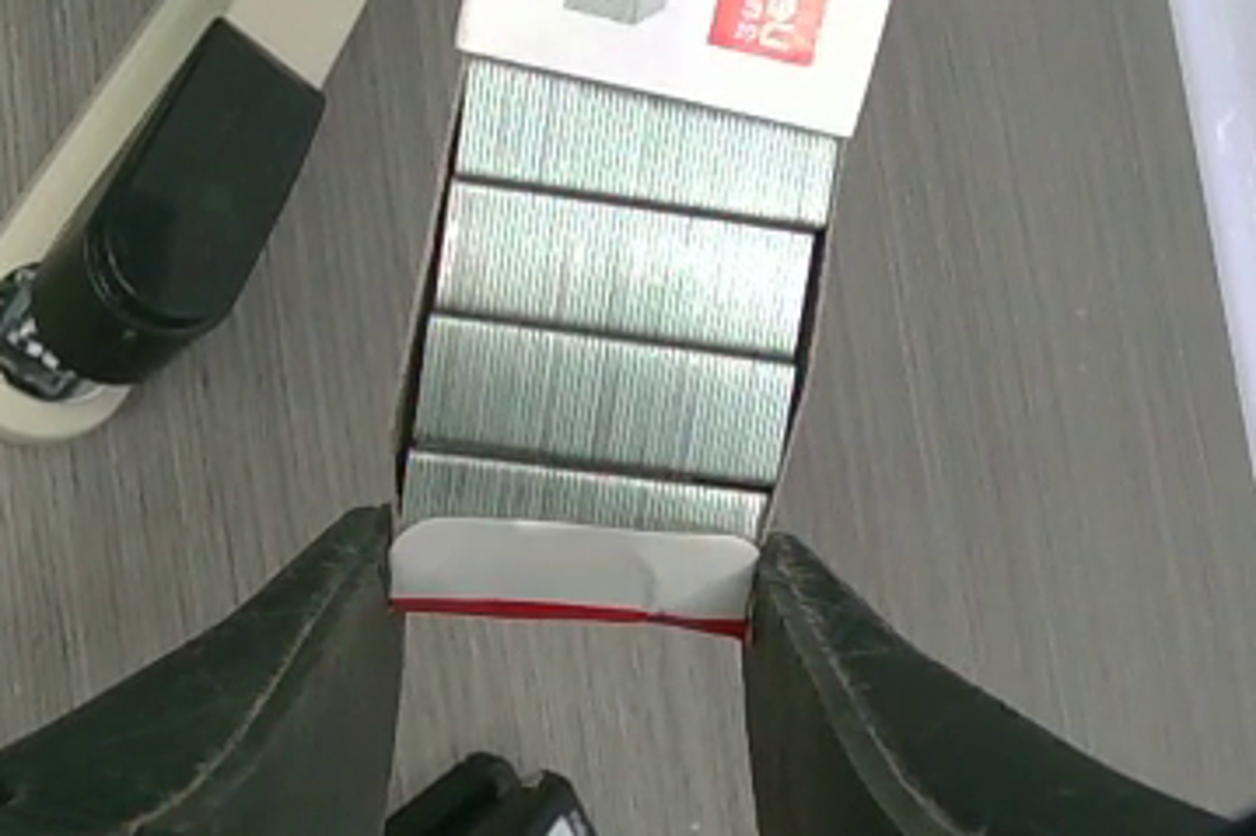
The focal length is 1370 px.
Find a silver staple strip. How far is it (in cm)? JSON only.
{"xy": [565, 264], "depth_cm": 13.1}
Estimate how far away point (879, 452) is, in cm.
41.8
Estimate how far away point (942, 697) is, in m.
0.095
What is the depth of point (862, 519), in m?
0.409
